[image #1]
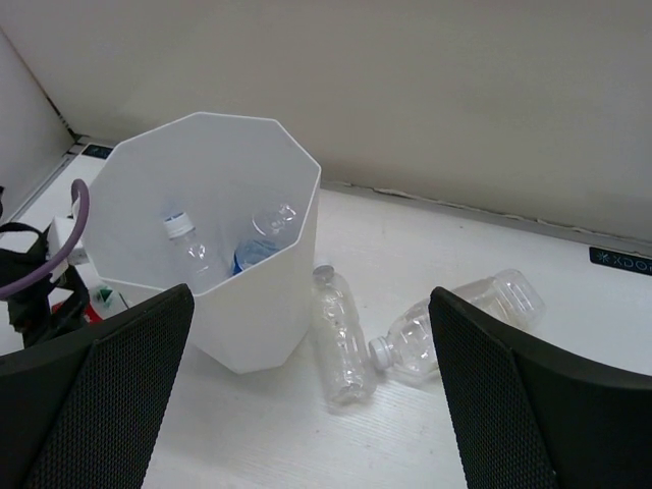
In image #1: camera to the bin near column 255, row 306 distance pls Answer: 36.2 centimetres
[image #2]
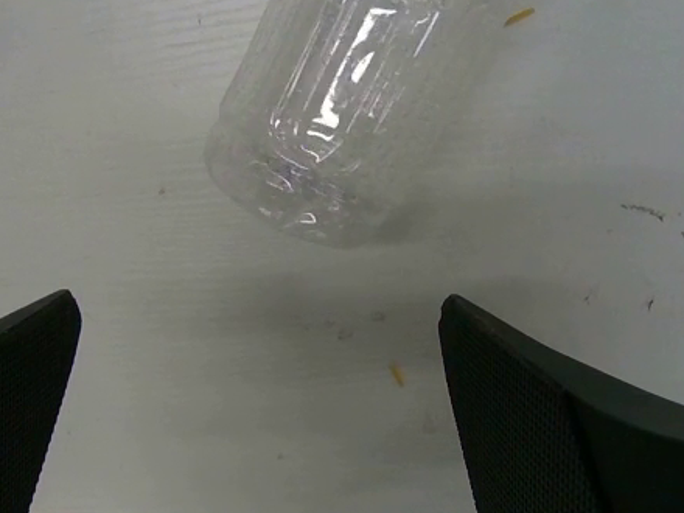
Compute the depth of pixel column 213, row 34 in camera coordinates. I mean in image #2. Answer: 21.0 centimetres
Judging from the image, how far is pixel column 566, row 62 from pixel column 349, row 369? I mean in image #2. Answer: 14.0 centimetres
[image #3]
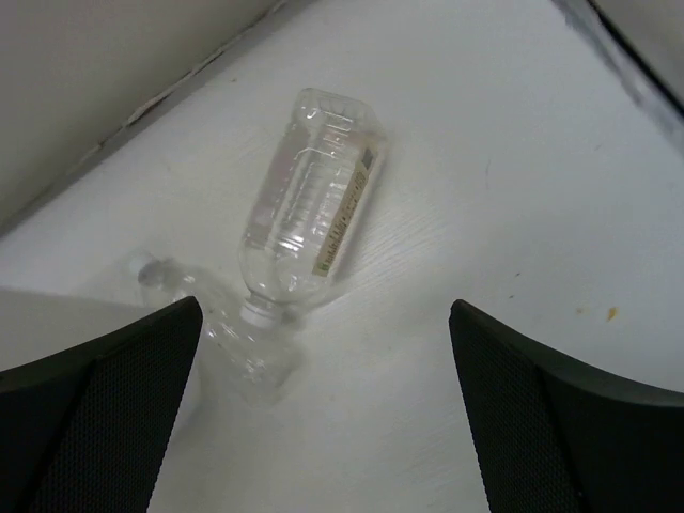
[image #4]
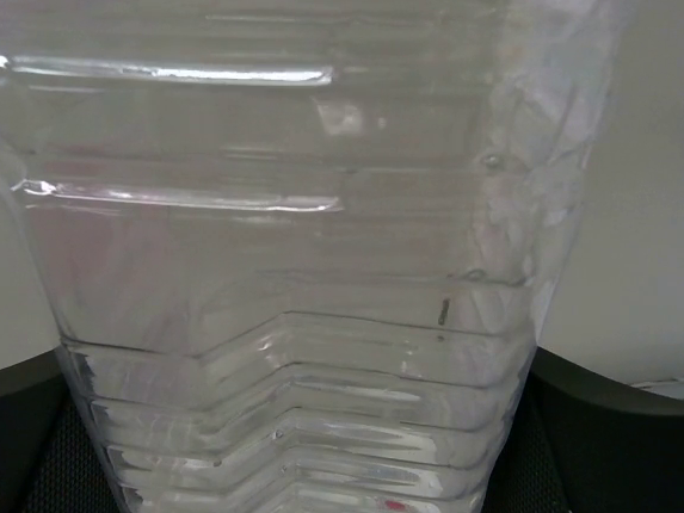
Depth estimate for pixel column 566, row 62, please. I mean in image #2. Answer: 20.9 centimetres
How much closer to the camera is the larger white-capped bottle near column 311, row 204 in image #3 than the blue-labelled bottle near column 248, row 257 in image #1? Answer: 11.7 centimetres
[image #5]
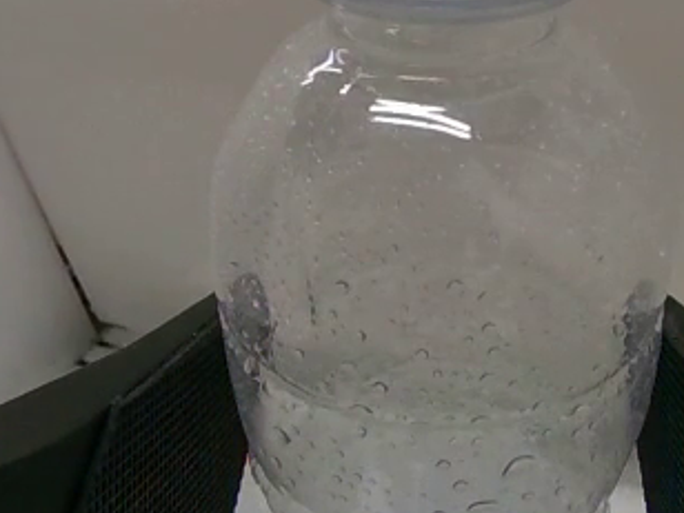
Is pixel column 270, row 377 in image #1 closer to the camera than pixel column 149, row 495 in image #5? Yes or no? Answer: no
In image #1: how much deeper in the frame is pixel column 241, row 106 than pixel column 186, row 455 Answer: 18.2 centimetres
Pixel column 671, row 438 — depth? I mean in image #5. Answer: 10.9 centimetres
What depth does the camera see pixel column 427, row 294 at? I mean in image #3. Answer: 41.5 centimetres
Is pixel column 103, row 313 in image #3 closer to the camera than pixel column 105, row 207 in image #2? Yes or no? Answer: no
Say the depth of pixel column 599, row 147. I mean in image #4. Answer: 40.7 centimetres
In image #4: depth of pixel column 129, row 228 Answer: 30.9 centimetres
